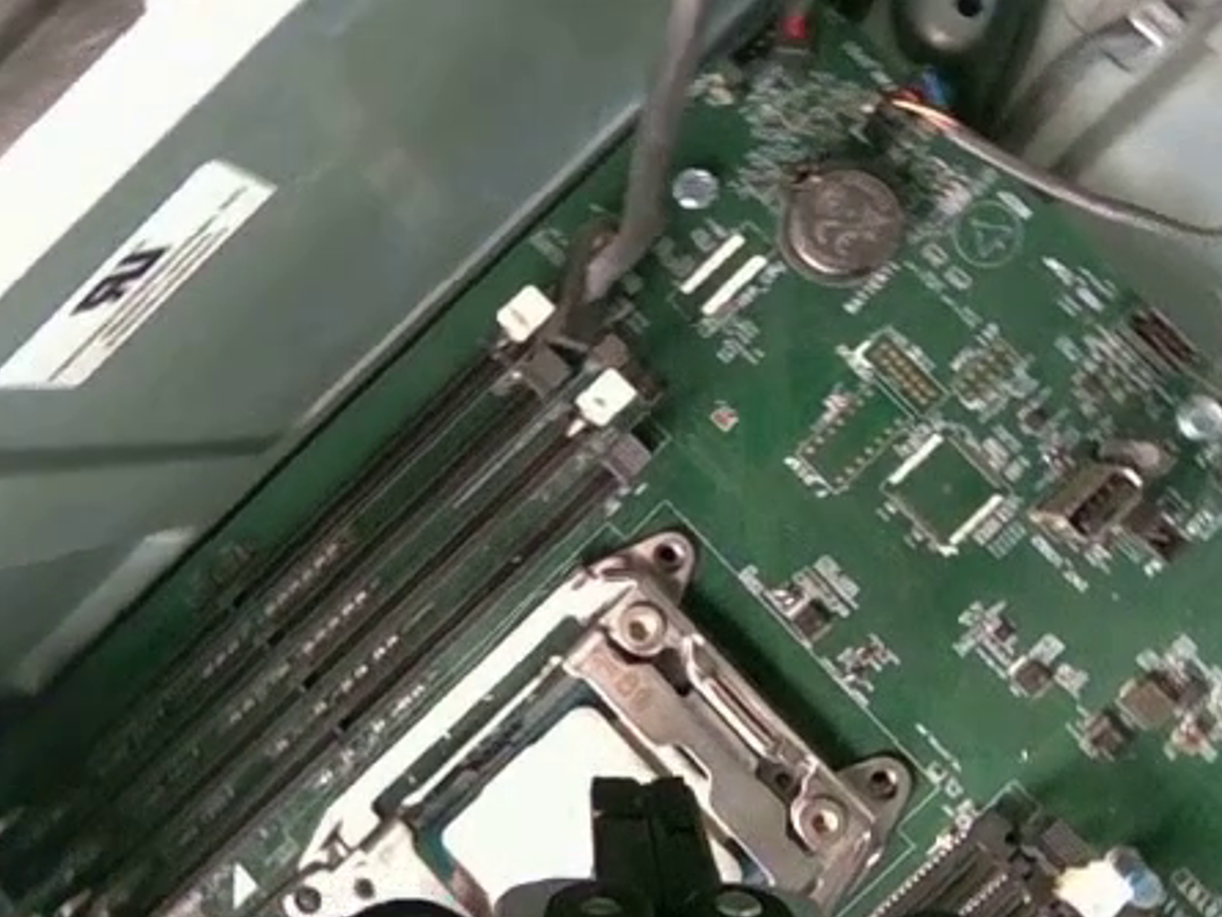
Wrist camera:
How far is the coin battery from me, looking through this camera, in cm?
20.0

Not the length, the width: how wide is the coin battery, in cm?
2.2

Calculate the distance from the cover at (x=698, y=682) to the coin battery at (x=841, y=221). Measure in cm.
8.8

